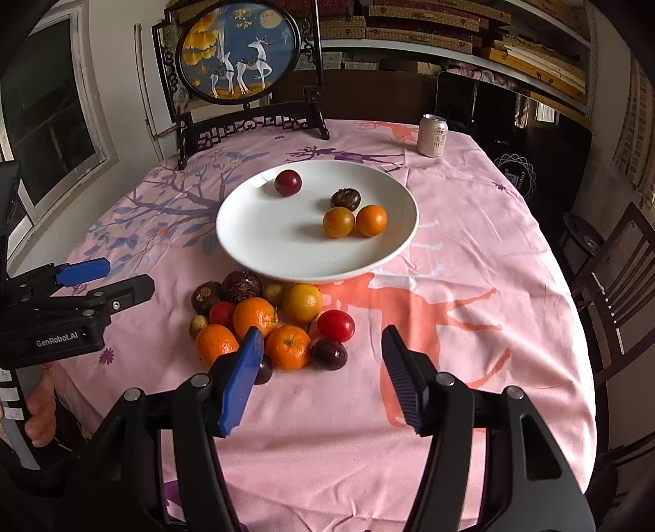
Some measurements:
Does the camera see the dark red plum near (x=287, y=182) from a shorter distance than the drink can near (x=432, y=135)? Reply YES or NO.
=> YES
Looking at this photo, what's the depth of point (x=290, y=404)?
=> ~18.2 centimeters
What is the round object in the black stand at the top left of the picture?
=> It is a round decorative panel showing two white deer and a golden tree on a dark blue background.
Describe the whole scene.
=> A table covered with a pink patterned cloth holds a white plate with a few fruits on it and a pile of mixed fruits in front of it. Black gripper jaws reach in from the bottom, and another gripper is visible at the left. Behind the table are a decorative round panel, a can and shelves stacked with items.
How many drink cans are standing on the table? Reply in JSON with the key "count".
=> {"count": 1}
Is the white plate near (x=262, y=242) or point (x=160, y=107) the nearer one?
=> the white plate near (x=262, y=242)
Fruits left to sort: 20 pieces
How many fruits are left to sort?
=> There are 20 pieces of fruit left to sort.
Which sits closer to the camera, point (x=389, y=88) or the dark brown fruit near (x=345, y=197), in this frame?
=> the dark brown fruit near (x=345, y=197)
